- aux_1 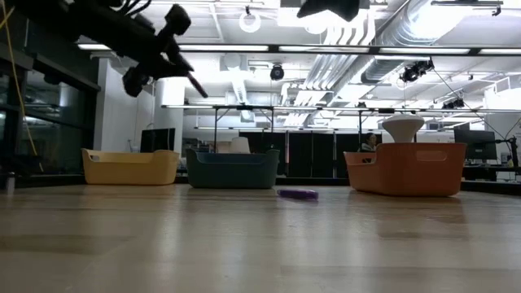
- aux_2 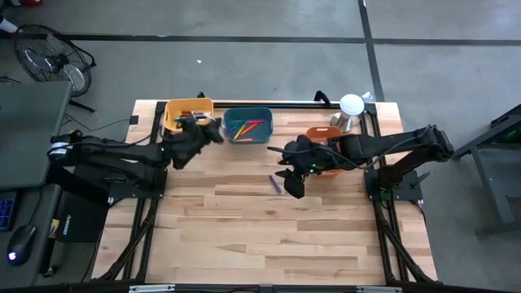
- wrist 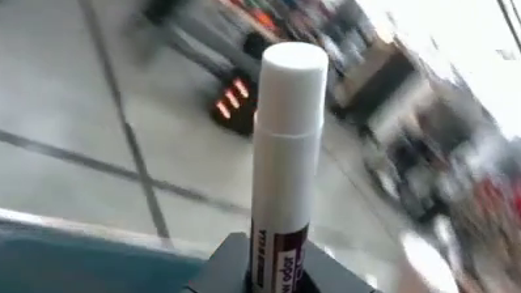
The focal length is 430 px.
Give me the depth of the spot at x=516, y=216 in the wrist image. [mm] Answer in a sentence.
Along the camera's viewing axis, the spot at x=516, y=216 in the wrist image is 4043 mm out.

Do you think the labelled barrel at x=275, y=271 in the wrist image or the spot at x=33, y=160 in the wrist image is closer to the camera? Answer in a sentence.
Of the labelled barrel at x=275, y=271 in the wrist image and the spot at x=33, y=160 in the wrist image, the shallower in depth is the labelled barrel at x=275, y=271 in the wrist image.

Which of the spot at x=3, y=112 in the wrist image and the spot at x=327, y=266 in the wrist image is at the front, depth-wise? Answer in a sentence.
Of the spot at x=327, y=266 in the wrist image and the spot at x=3, y=112 in the wrist image, the one nearer the lens is the spot at x=327, y=266 in the wrist image.

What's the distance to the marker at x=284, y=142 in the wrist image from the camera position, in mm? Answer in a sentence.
Seen from the camera, the marker at x=284, y=142 in the wrist image lies at a depth of 69 mm.

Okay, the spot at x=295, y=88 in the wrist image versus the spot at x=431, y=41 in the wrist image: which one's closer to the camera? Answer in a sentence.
Between the spot at x=295, y=88 in the wrist image and the spot at x=431, y=41 in the wrist image, the one that comes first in depth is the spot at x=295, y=88 in the wrist image.

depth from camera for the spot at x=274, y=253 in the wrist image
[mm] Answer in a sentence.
The z-distance from the camera to the spot at x=274, y=253 in the wrist image is 77 mm.

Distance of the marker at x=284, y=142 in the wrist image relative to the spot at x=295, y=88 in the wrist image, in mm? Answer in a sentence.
Measured in 3D, the distance from the spot at x=295, y=88 in the wrist image to the marker at x=284, y=142 in the wrist image is 9 mm.

